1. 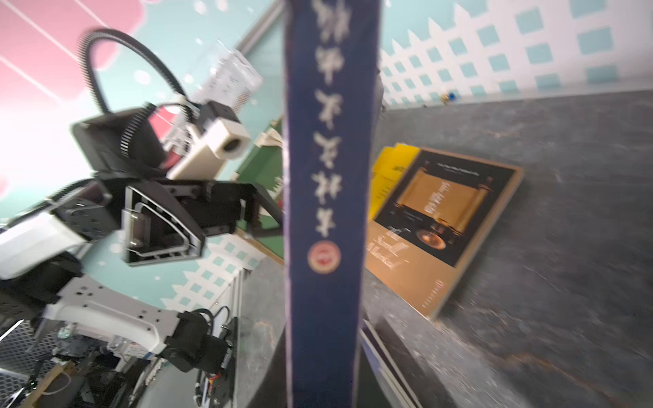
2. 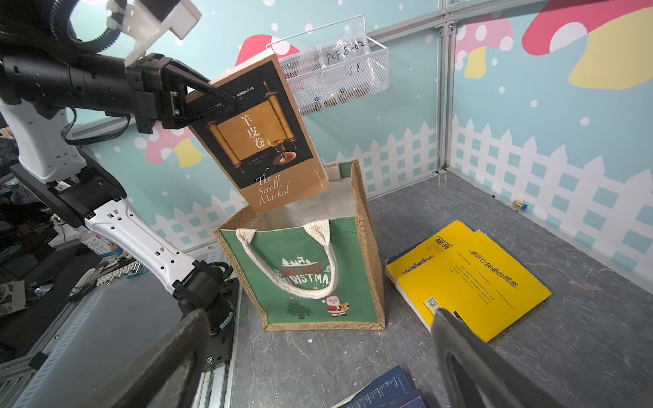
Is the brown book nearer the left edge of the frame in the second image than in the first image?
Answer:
Yes
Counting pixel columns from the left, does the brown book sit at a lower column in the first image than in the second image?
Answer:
No
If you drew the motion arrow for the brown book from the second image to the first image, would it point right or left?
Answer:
Right
